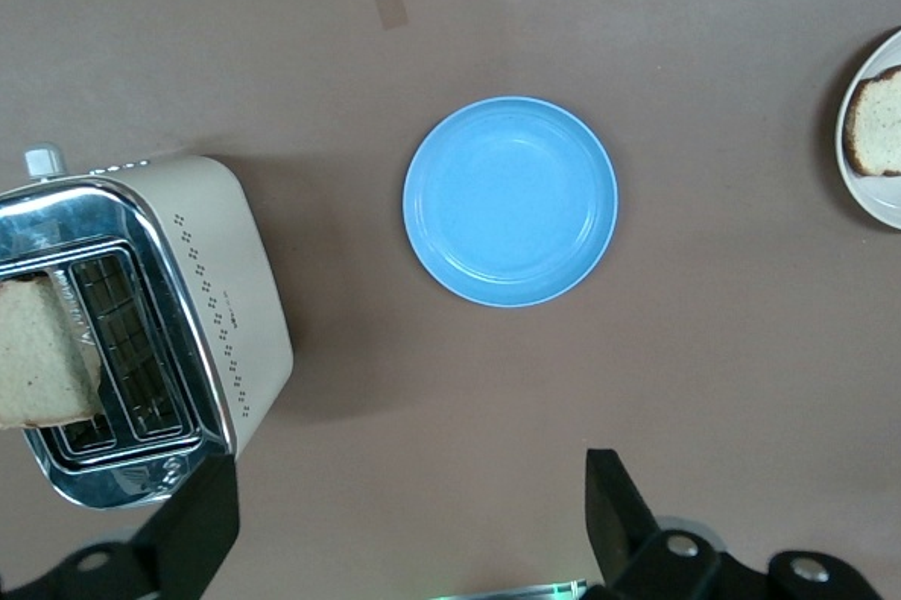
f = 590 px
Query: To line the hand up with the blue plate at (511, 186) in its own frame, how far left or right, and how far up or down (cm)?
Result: 6.5cm right and 8.0cm up.
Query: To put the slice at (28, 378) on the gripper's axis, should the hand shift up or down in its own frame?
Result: Down.
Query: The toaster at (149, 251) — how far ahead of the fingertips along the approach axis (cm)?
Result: 23.6cm.
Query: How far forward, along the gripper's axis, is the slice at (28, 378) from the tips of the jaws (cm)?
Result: 22.0cm.
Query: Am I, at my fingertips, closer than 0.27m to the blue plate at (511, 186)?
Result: No.
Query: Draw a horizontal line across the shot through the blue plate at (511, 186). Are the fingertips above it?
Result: No.
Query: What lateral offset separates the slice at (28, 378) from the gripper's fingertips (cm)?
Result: 27.3cm left.
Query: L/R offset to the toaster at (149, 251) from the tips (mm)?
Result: 196mm left.
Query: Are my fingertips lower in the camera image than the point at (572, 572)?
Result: No.
